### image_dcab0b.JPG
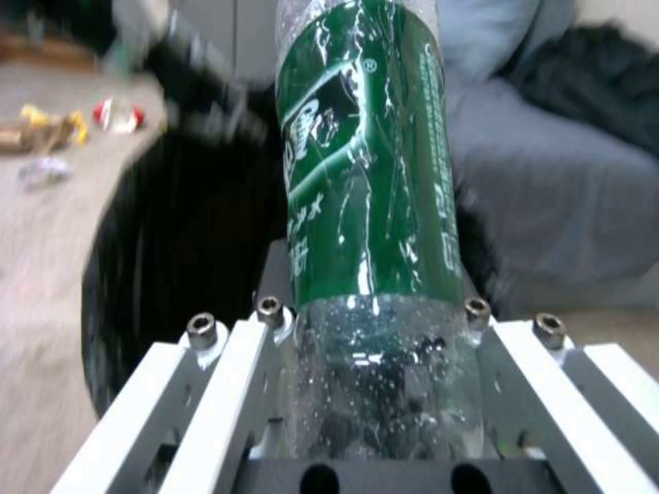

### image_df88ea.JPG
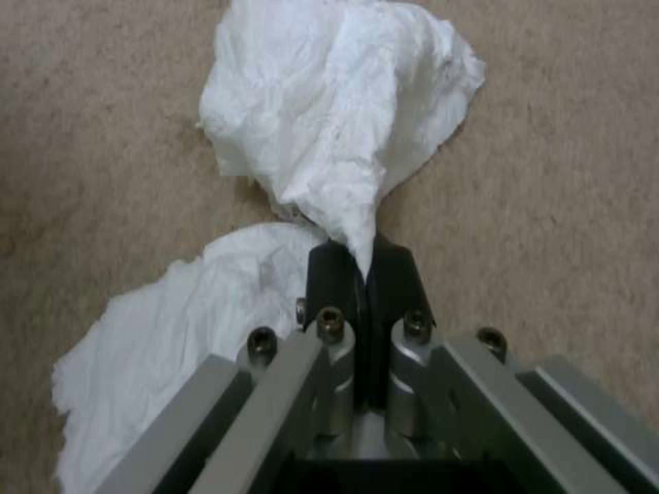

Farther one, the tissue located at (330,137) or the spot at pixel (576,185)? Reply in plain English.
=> Farther: the spot at pixel (576,185)
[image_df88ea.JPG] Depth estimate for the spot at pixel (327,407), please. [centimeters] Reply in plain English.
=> The depth is 9.5 cm.
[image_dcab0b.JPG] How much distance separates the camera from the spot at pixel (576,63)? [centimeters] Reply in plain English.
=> I'd say 88.2 cm.
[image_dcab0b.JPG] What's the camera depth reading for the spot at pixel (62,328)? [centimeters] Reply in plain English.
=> Maybe 53.8 cm.
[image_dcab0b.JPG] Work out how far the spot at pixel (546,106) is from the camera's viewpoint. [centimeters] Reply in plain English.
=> The camera is 83.1 cm from the spot at pixel (546,106).
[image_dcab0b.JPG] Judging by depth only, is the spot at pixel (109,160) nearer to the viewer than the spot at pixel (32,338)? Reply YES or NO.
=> NO
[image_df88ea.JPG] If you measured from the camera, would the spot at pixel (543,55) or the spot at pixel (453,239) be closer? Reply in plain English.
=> The spot at pixel (453,239) is the nearer one.
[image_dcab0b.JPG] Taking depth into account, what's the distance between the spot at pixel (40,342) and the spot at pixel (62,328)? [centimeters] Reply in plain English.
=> Just about 3.0 cm.
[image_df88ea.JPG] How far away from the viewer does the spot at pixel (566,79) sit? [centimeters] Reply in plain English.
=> The depth is 18.9 cm.
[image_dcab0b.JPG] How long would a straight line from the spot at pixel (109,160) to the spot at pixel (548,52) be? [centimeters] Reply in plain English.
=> Close to 132.9 cm.
